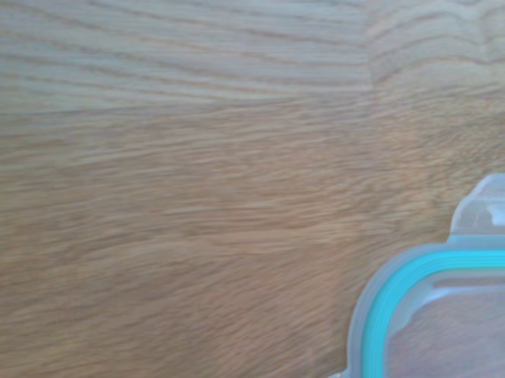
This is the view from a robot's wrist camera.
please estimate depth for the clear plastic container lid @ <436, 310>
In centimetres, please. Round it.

17

